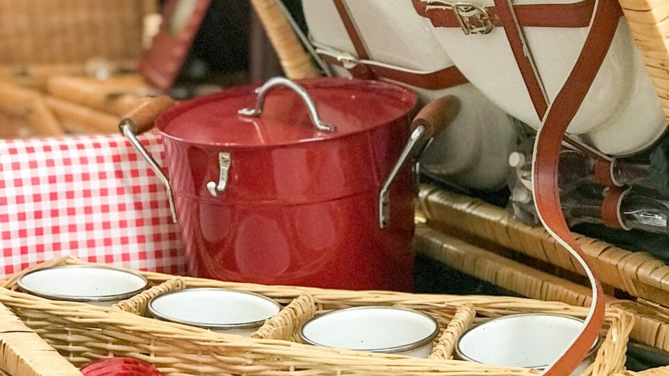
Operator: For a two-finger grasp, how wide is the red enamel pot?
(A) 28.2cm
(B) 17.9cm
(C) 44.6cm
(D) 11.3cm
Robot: (B)
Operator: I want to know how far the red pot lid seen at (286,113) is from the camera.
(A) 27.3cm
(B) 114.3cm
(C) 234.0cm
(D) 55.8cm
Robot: (B)
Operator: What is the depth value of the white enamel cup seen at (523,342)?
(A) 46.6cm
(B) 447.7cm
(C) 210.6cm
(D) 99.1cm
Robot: (D)
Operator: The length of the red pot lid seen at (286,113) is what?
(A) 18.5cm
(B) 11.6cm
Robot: (A)
